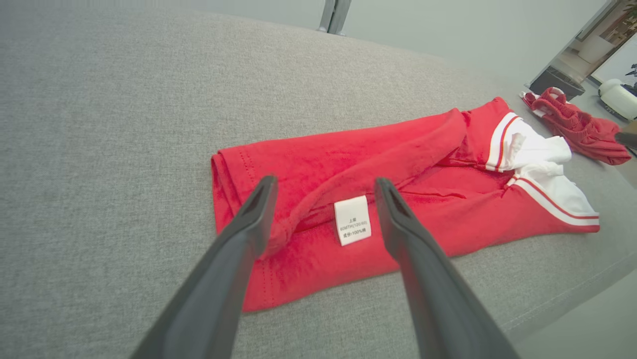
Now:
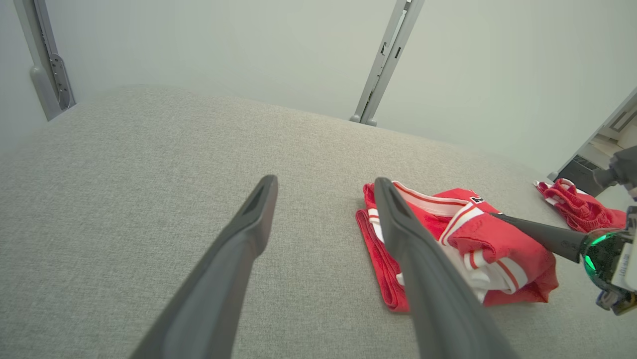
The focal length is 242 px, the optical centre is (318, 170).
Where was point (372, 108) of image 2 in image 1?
[339, 20]
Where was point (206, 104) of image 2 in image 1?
[109, 15]
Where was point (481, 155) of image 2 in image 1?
[466, 66]
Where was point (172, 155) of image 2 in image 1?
[58, 92]
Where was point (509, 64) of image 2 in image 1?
out of view
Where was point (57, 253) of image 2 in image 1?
out of view
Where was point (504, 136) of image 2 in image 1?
[481, 47]
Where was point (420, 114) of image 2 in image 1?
[394, 23]
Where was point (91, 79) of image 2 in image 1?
out of view
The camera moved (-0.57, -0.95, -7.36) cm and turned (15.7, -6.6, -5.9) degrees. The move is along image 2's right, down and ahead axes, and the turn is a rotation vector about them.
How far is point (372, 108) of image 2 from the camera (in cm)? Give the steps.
Match in image 1: (339, 20)
Lens distortion: small
Corrected for the turn = (339, 20) rotated by (-15.7, 6.6, 5.9) degrees = (374, 102)
Disparity in y = 102 - 108 = -6 px, too small to triangulate
Depth: about 91.4 cm
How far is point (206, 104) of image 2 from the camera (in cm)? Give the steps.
Match in image 1: (109, 15)
Lens distortion: too large to triangulate
Depth: about 42.9 cm
